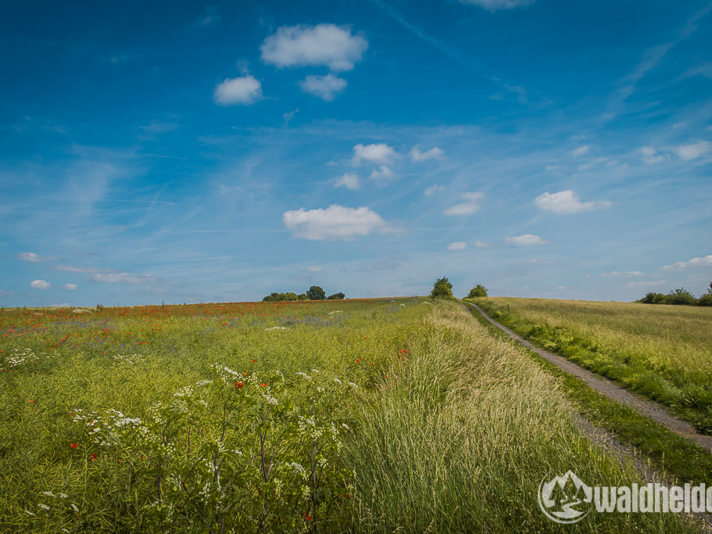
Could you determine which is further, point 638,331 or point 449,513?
point 638,331

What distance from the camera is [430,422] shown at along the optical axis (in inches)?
173

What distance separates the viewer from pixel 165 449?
2.66 metres

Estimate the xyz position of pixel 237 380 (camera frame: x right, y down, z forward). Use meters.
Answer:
(-1.14, 1.10, 3.32)

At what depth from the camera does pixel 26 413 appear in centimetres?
477

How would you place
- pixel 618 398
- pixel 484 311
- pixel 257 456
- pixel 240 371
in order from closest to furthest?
1. pixel 257 456
2. pixel 240 371
3. pixel 618 398
4. pixel 484 311

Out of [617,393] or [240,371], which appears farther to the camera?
[617,393]

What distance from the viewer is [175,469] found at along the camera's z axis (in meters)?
3.06

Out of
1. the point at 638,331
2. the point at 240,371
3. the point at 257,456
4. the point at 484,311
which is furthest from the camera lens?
the point at 484,311

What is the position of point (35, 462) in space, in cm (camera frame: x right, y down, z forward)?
(-344, 211, 370)

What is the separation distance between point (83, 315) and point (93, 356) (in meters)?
19.6

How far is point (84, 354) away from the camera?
8.74 metres

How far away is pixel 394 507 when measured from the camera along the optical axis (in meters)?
3.25

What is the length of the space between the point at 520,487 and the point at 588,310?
39.9m

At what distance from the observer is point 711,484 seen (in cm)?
530

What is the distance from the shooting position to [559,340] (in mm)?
16804

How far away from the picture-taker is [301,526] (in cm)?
310

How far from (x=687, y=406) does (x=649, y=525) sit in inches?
308

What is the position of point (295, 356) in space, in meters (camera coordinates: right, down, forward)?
(-1.42, 2.13, 8.16)

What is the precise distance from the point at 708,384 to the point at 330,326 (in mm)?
11613

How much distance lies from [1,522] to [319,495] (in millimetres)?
2790

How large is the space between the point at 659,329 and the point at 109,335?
2596 centimetres
